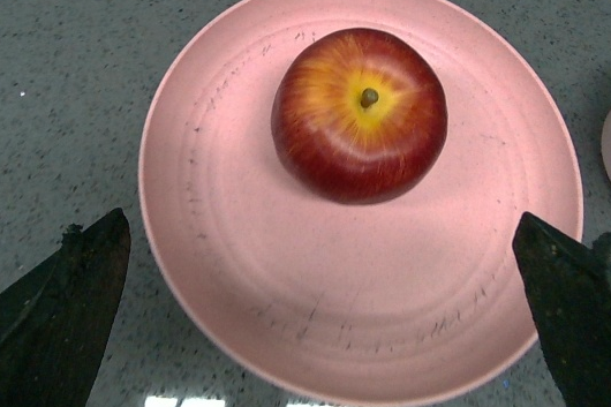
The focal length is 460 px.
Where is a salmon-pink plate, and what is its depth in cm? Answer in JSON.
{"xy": [389, 303], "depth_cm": 22.5}
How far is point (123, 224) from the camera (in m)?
0.097
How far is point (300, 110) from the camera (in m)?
0.190
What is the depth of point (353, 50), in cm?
19.4
